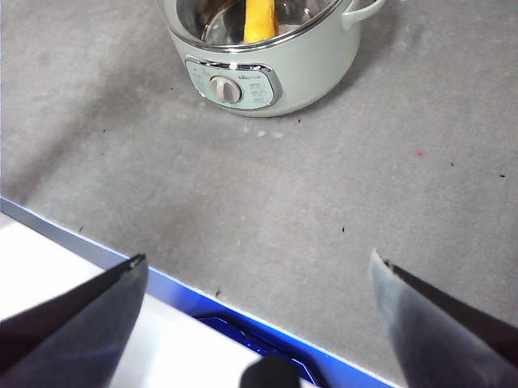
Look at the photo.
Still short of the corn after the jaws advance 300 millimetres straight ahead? Yep
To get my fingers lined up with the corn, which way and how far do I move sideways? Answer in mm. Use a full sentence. Centering the tool tip on the corn calls for a sideways translation of 6 millimetres to the left.
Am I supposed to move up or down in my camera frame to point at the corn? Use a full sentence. Seen from the hand camera, aiming at the corn calls for a shift up.
